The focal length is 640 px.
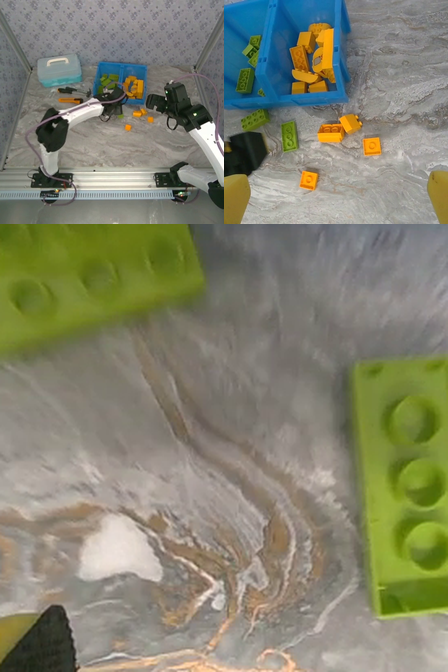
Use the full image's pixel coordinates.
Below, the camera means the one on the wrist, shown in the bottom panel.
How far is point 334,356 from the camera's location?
0.169 m

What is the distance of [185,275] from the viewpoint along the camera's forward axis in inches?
5.87

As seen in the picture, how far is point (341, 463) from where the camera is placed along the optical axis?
170mm

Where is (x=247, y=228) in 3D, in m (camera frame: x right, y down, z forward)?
(0.006, -0.059, 0.168)

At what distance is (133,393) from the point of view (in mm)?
169

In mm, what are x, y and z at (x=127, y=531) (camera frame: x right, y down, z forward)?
(-25, 22, 170)

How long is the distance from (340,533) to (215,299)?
0.071m

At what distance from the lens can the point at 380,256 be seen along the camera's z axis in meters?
0.169

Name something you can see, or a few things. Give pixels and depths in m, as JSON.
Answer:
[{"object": "counter", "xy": [216, 442], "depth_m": 0.169}, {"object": "small olive-green plastic brick", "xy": [422, 480], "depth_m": 0.160}]

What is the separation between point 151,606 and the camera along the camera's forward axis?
0.170m

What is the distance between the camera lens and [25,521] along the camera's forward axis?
0.169 meters

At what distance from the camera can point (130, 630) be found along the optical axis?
171 millimetres

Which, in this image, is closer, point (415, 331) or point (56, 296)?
point (56, 296)

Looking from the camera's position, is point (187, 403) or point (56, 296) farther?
point (187, 403)

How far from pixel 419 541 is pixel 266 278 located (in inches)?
3.12

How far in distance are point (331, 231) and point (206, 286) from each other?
0.037m

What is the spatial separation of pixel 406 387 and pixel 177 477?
0.209 ft
